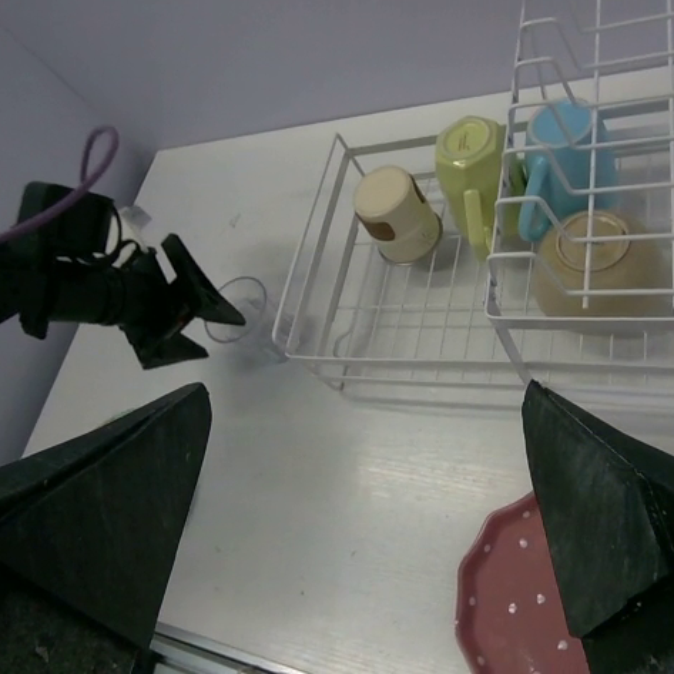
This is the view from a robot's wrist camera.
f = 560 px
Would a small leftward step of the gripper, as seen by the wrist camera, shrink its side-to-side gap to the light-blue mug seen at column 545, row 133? no
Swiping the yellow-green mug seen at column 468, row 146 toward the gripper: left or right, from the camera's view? left
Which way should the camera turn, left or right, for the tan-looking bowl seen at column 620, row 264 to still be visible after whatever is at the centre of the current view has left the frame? right
